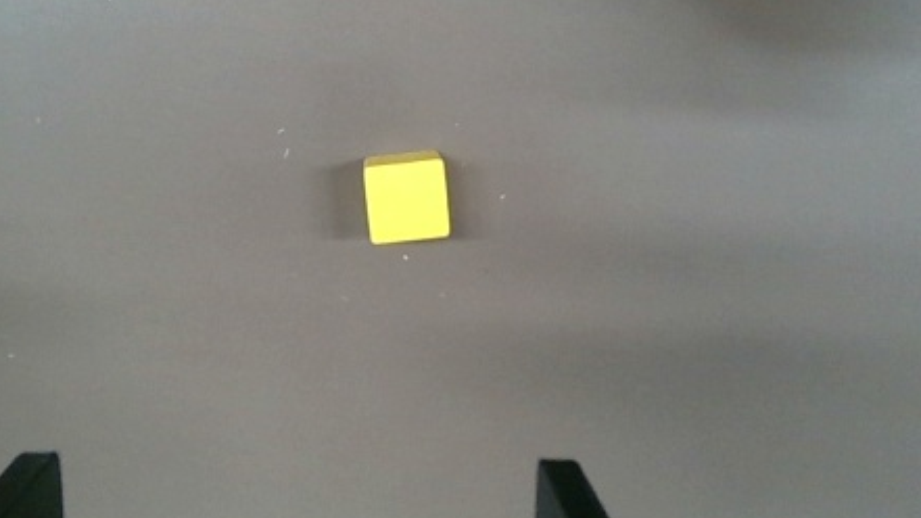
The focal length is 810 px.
Query: Alignment to the block at pixel column 408, row 201, two components please: lateral and vertical. A rough figure will do. Spell it out.
Result: right: four centimetres, up: one centimetre
Query: How far forward, along the gripper's axis, is the block at pixel column 408, row 201 from the tips of the jaws? A rough figure will do. Spell it out.
Result: thirty-four centimetres
